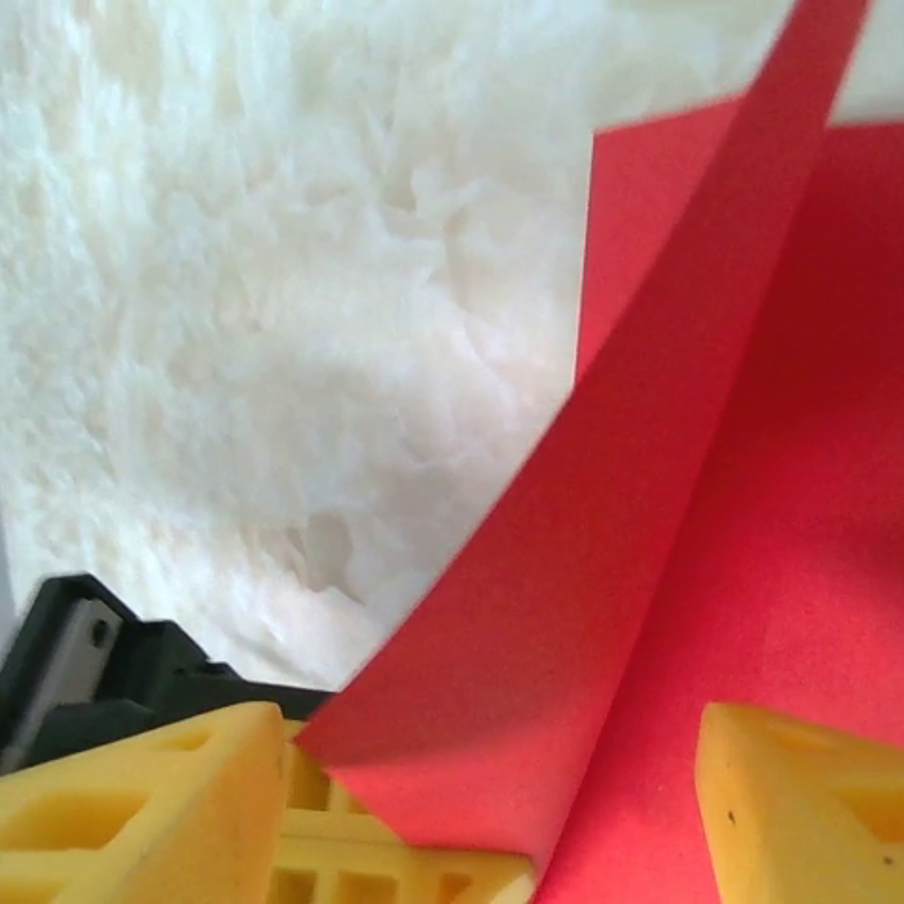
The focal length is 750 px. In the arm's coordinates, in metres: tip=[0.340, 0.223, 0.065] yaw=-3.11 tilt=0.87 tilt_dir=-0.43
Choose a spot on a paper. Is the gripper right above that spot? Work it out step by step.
Paper: at (840, 533)
Where the gripper would land: (702, 642)
Gap right in the image ≈ 0.022 m
Gap up in the image ≈ 0.021 m
Image right, in the arm's axes = (cos(yaw), sin(yaw)) = (cos(-3.11), sin(-3.11)) = (-1.000, -0.032)
Image up, in the arm's axes = (-sin(yaw), cos(yaw)) = (0.032, -1.000)
Move = gap right · image right + gap up · image up = 0.022 · (-1.000, -0.032) + 0.021 · (0.032, -1.000) = (-0.021, -0.022) m
Goal = tip + move = (0.340, 0.223) + (-0.021, -0.022) = (0.319, 0.201) m
Length of the move = √((-0.021)² + (-0.022)²) = 0.030 m
Lined up (within 0.02 m)? 0.030 ≥ 0.02, so no
